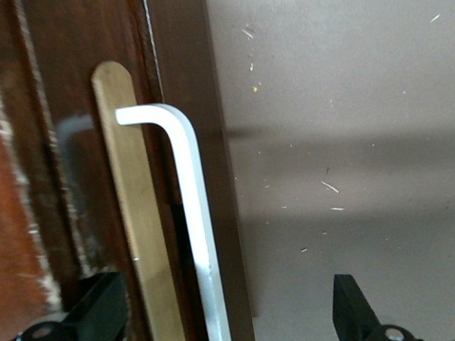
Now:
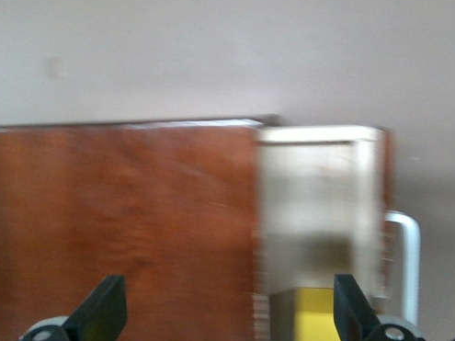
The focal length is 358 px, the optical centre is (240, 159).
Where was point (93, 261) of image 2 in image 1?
out of view
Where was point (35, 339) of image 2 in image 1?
on the gripper
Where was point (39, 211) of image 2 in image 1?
out of view
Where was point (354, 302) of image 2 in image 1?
on the gripper
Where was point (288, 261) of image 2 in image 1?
hidden
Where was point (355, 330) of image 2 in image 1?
on the gripper
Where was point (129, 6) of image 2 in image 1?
out of view
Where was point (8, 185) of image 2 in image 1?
out of view
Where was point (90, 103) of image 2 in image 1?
out of view
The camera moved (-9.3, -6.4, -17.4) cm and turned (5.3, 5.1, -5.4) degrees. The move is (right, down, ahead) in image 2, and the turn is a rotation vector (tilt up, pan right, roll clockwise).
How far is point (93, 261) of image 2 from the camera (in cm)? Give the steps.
Same point in image 1: out of view, so can't triangulate
Depth by eye ≈ 30.5 cm
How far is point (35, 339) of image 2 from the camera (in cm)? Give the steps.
Same point in image 1: it moves with the camera, so can't triangulate
Depth by eye ≈ 10.4 cm
